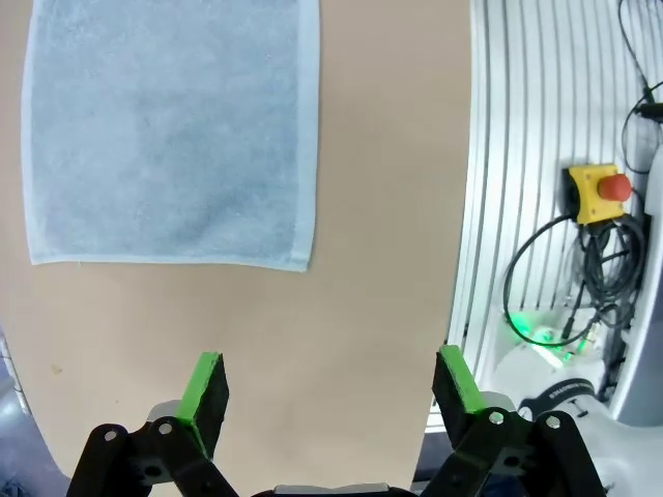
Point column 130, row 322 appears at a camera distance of thirty-eight centimetres.
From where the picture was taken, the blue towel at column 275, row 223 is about thirty-five centimetres away.
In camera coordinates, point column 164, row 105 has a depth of thirty-two centimetres.
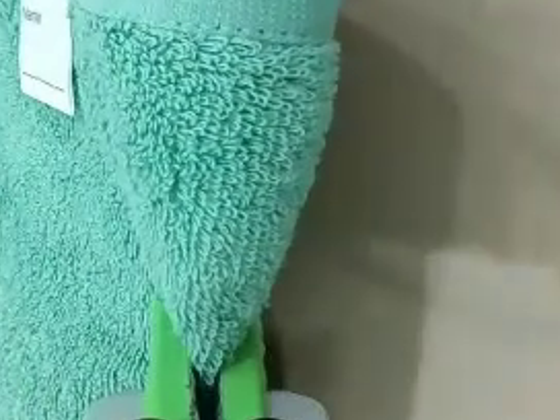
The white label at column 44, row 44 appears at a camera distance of eighteen centimetres.
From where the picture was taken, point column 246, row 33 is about twelve centimetres away.
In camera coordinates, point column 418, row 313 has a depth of nineteen centimetres.
